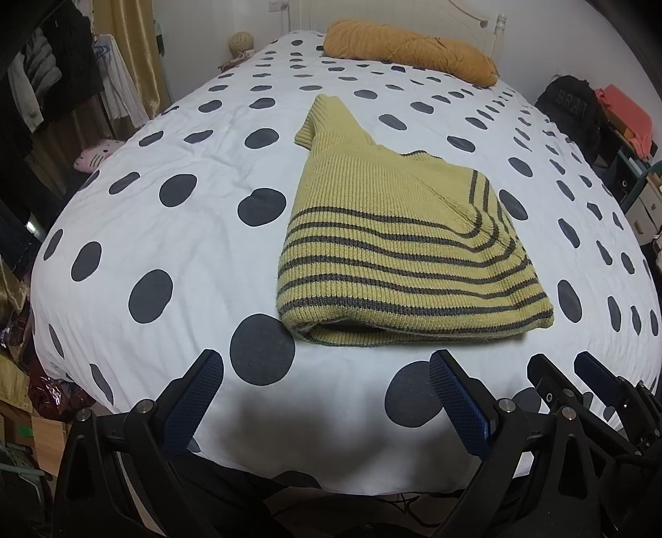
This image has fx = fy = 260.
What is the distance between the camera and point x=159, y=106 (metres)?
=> 1.304 m
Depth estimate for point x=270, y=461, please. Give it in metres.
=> 0.170 m
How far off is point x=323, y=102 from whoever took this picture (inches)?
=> 12.4 in
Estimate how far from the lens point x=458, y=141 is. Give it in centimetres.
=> 40.1 cm
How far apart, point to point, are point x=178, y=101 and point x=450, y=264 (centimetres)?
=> 81.5 cm
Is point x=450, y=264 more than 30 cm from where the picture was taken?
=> no
